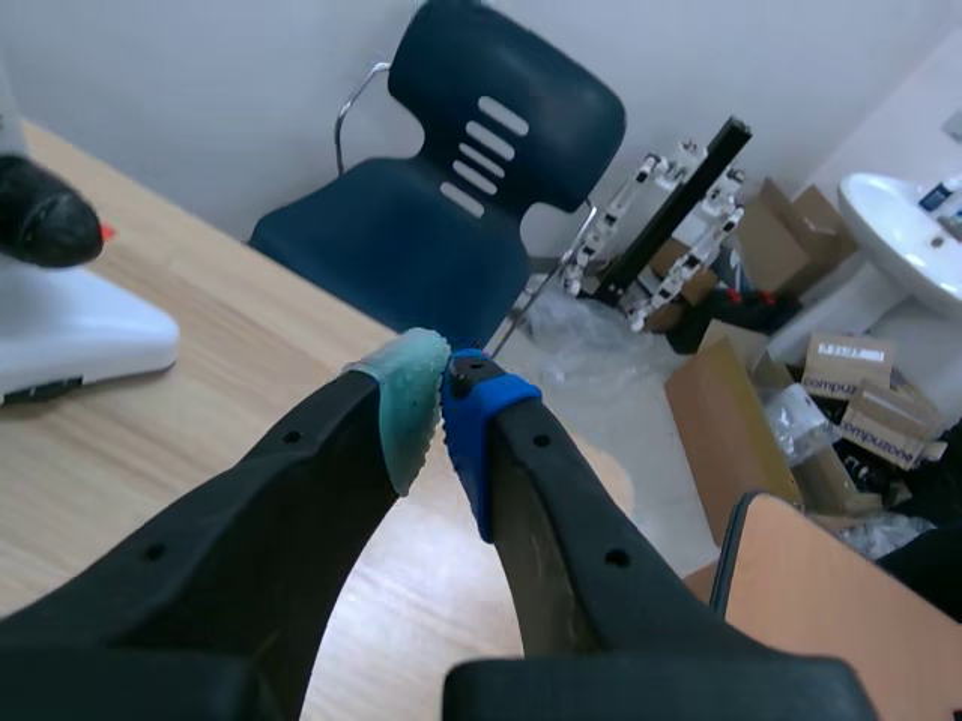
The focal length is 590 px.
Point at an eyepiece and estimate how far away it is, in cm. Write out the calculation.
Pixel: (47, 211)
Edge pixels: (51, 173), (51, 268)
Span in pixels = 268 - 173 = 95 px
Actual span ≈ 5.3 cm
Depth = focal length * actual span / span in pixels = 590 * 5.3 / 95 = 32.9 cm
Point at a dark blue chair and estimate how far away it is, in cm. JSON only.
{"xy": [451, 165], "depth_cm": 125.6}
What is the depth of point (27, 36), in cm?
94.0
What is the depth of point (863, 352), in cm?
172.7
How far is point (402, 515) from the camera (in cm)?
45.5
